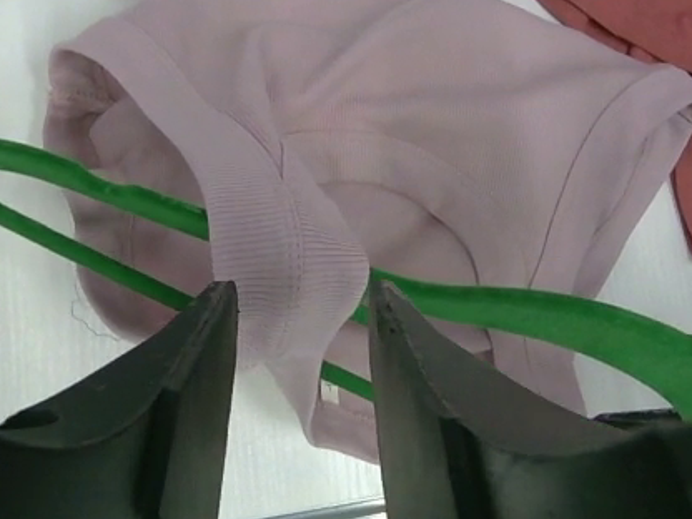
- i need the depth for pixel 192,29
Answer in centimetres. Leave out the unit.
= 28.5
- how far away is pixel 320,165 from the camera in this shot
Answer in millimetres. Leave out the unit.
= 293
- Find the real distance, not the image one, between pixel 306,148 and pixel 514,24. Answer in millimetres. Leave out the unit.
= 135
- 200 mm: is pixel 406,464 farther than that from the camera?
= No
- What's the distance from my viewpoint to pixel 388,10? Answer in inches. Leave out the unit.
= 13.0
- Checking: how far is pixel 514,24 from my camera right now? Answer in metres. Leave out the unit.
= 0.335
